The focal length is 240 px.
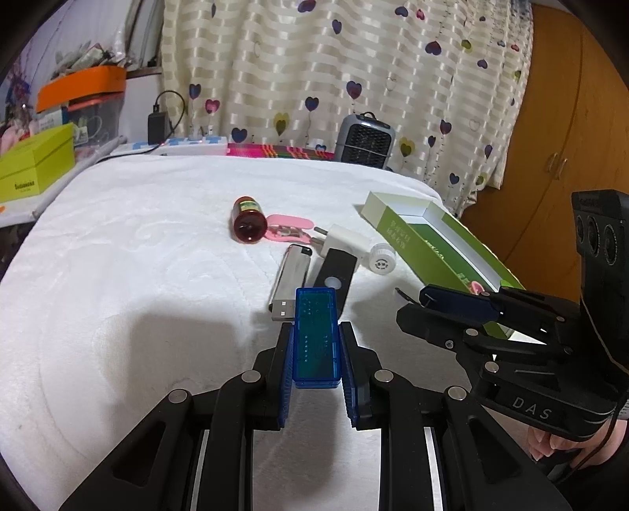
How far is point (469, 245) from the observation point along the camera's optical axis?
1.021 feet

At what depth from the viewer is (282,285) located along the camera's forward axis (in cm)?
18.4

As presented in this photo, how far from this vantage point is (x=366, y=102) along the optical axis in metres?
0.655

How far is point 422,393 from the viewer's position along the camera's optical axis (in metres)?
0.070

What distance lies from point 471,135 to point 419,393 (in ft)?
3.447

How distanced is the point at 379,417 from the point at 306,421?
73 millimetres

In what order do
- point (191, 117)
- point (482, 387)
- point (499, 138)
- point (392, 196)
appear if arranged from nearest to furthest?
point (482, 387) → point (392, 196) → point (191, 117) → point (499, 138)

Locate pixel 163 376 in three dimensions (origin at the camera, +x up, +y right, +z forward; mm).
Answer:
(-66, -90, 113)

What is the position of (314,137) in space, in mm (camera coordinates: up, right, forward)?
(391, 3, 662)

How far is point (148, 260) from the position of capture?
0.172m

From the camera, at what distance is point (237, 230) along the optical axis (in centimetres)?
20.4

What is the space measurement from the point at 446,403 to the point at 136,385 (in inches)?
6.13

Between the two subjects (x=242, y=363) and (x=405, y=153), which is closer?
(x=242, y=363)

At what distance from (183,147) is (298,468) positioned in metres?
0.497

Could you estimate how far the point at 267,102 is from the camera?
1.850ft

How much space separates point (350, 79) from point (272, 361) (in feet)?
2.688

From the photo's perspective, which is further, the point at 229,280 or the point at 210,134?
the point at 210,134

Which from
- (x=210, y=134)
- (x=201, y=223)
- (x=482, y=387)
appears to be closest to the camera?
(x=482, y=387)

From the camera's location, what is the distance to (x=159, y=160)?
31.4cm

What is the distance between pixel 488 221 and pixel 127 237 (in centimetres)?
121.7

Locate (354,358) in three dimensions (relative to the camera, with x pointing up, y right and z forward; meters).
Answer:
(-0.035, 0.015, 0.087)

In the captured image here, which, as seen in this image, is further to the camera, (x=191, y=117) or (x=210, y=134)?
(x=210, y=134)

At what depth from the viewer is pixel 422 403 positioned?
0.065 meters
